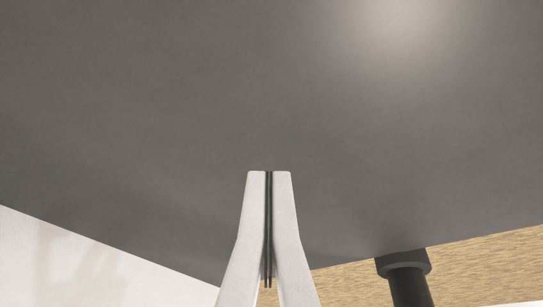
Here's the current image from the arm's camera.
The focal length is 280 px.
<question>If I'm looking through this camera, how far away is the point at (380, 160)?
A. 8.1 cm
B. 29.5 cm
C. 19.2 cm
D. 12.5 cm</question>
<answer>B. 29.5 cm</answer>
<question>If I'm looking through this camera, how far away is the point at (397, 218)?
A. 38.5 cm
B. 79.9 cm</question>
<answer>A. 38.5 cm</answer>
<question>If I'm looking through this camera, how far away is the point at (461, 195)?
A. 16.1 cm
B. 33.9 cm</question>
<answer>B. 33.9 cm</answer>
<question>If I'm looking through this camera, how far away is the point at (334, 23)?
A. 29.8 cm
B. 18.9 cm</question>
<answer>B. 18.9 cm</answer>
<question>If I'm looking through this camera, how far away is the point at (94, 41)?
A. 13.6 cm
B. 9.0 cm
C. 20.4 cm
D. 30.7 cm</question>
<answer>C. 20.4 cm</answer>
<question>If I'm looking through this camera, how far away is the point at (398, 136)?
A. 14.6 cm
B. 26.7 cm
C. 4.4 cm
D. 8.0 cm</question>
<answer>B. 26.7 cm</answer>
